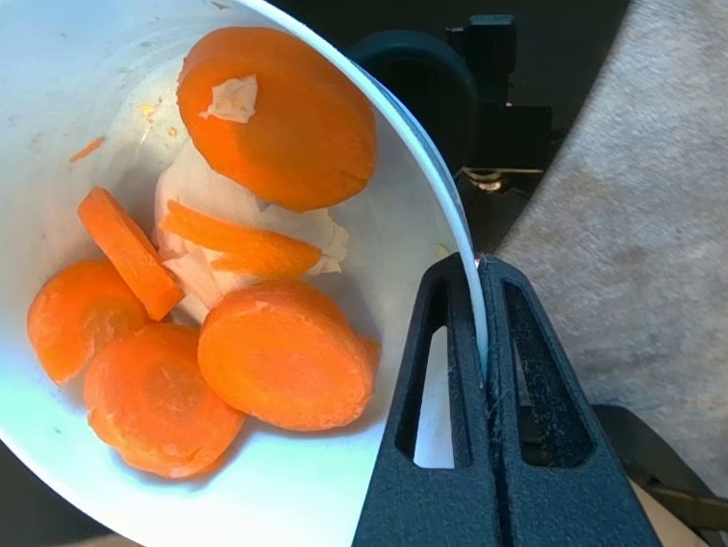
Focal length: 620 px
Tell me the distance from the camera to the spot at (x=642, y=45).
Answer:
The camera is 62.7 centimetres from the spot at (x=642, y=45).
Tell me the distance from the camera to the spot at (x=721, y=35).
Answer:
The camera is 61.1 centimetres from the spot at (x=721, y=35).
Tell me the distance from the camera to the spot at (x=638, y=363).
Answer:
The camera is 75.0 centimetres from the spot at (x=638, y=363).
Tell me the distance from the camera to the spot at (x=626, y=208).
Answer:
The camera is 68.6 centimetres from the spot at (x=626, y=208).
Tell me the distance from the camera to the spot at (x=607, y=307).
Answer:
The camera is 73.1 centimetres from the spot at (x=607, y=307).
